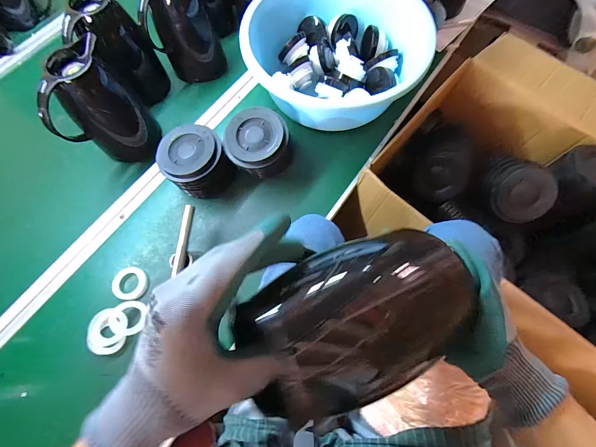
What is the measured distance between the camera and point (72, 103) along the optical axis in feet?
1.652

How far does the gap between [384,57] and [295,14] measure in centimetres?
22.7

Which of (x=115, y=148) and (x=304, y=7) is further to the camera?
(x=304, y=7)

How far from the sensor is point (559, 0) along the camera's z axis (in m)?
1.044

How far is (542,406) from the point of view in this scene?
0.801 feet

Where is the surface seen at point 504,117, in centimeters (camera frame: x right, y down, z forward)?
(51.2, -26.2, 72.6)

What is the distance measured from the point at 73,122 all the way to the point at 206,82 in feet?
1.056

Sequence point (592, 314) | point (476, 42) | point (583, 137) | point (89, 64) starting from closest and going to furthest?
point (89, 64) < point (592, 314) < point (583, 137) < point (476, 42)

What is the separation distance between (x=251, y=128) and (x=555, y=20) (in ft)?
4.255

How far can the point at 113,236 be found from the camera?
23.14 inches

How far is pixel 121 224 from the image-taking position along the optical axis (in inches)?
23.35

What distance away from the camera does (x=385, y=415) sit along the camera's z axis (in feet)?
1.365

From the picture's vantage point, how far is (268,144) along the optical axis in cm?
54.8

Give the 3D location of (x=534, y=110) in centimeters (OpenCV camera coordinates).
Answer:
(55.0, -26.3, 68.1)

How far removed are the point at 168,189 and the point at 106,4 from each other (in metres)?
0.355

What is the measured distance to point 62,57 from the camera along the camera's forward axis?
1.601 feet

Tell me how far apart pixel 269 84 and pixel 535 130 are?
2.098 ft

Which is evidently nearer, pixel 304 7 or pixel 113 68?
pixel 113 68

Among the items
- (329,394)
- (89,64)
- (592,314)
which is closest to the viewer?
(329,394)

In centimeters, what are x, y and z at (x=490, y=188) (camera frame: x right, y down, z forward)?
(41.1, -7.5, 62.7)

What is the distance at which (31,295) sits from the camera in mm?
535

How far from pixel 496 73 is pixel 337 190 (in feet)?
1.529

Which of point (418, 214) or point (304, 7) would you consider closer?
point (418, 214)
